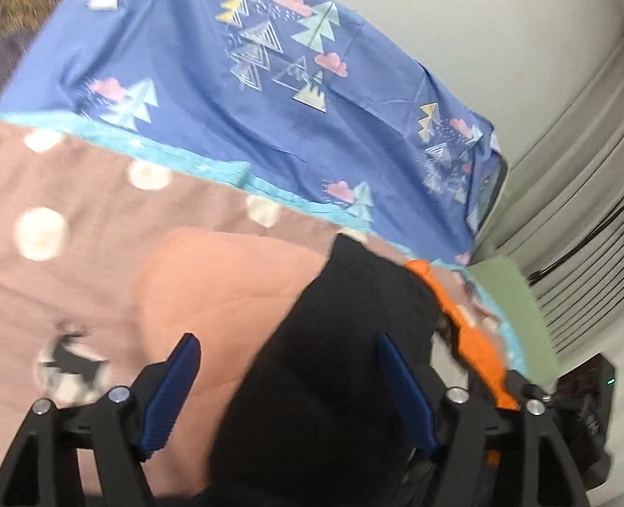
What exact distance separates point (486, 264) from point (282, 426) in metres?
1.215

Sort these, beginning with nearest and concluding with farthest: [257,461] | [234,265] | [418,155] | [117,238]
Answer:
[257,461] < [234,265] < [117,238] < [418,155]

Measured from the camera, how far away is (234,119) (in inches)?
22.71

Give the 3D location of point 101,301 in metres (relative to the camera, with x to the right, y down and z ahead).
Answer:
(-0.224, 0.051, 0.253)

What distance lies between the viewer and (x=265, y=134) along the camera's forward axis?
617 mm

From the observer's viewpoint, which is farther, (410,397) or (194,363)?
(194,363)

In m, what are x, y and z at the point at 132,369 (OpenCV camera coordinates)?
(-0.158, 0.104, 0.212)

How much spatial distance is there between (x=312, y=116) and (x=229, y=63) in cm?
23.6

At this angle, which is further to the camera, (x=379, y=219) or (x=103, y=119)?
(x=379, y=219)

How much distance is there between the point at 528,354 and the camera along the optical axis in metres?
0.751

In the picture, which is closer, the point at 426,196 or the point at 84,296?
the point at 84,296

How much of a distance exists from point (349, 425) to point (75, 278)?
1.035 feet

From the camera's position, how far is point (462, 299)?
2.304 ft

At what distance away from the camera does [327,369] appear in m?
0.112

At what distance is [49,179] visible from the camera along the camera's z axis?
266 mm

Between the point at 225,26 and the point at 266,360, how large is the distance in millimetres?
690

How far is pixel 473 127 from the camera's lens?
2.638 ft

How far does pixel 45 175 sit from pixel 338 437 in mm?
443

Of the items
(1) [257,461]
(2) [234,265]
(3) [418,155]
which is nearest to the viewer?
(1) [257,461]

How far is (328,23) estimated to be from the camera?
1.842ft

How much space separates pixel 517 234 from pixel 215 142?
4.232ft

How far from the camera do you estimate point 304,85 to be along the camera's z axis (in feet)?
2.011

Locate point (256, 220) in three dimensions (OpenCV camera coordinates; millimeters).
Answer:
(-88, -53, 466)
